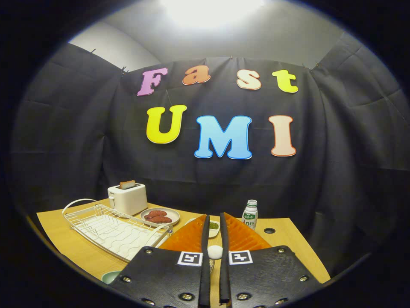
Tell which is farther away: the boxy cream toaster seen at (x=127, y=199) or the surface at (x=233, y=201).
surface at (x=233, y=201)
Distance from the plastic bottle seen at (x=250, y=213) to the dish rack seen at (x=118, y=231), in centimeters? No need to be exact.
52
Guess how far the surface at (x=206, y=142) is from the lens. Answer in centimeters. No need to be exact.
81
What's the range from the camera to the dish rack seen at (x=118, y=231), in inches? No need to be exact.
15
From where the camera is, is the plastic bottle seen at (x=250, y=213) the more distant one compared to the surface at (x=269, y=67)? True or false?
false
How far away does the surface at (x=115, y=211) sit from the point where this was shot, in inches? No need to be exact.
19
